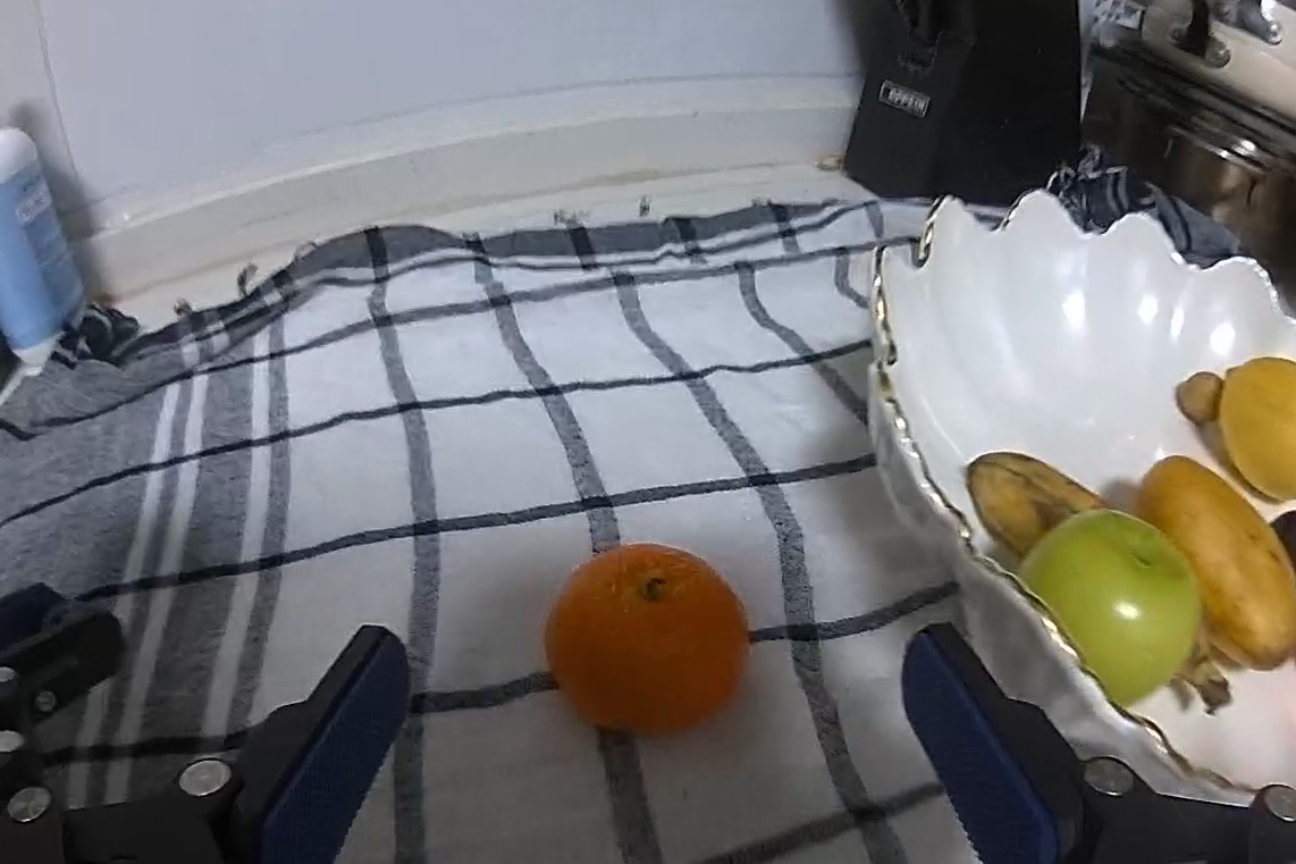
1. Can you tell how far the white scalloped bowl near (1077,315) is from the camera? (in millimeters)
Around 259 mm.
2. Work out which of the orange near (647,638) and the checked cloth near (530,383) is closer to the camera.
The orange sits closer.
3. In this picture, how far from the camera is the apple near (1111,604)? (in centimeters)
Estimated at 12.5 cm.
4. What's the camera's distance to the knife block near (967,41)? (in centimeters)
32.7 cm or so.
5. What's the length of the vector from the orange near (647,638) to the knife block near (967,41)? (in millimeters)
About 372 mm apart.
